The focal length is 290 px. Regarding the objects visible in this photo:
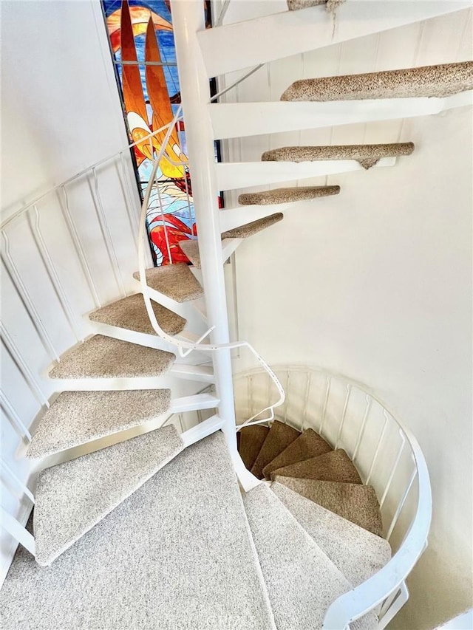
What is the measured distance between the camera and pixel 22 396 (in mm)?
1429

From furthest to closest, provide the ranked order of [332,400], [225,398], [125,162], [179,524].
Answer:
1. [332,400]
2. [125,162]
3. [225,398]
4. [179,524]

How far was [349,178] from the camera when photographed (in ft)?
5.28

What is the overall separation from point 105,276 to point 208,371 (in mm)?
986

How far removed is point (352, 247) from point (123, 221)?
60.2 inches

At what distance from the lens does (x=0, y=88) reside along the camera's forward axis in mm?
1276

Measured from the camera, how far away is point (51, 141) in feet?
5.01

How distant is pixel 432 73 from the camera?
77cm

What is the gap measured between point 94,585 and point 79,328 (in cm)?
127

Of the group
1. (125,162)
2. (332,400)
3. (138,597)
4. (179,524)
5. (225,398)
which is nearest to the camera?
(138,597)

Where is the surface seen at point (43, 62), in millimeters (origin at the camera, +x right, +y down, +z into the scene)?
(-943, -1238, 1439)

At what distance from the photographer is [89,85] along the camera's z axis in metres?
1.66

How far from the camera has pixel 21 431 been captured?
53.4 inches

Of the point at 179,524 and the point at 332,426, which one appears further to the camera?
the point at 332,426

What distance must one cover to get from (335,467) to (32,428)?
1931 mm

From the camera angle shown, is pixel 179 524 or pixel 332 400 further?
pixel 332 400

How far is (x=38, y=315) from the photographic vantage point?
1.54m

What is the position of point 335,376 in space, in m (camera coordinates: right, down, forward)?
(0.75, 0.46, 2.22)

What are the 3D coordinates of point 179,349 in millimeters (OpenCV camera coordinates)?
(-281, 173, 1462)

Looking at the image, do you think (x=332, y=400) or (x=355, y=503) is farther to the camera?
(x=332, y=400)

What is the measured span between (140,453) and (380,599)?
1052mm

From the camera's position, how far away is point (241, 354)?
2.80 m

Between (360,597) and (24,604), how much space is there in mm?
1203
